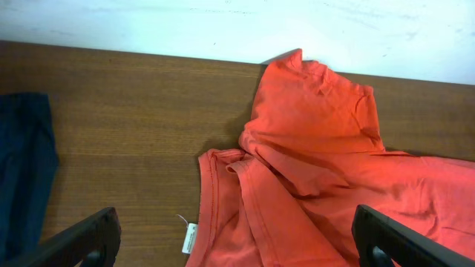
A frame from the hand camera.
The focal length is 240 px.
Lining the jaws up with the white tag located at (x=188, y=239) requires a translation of 0.06 m to the left and 0.15 m down.
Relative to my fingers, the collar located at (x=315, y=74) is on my right.
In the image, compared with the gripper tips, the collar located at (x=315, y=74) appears higher.
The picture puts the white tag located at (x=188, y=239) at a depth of 0.27 m.
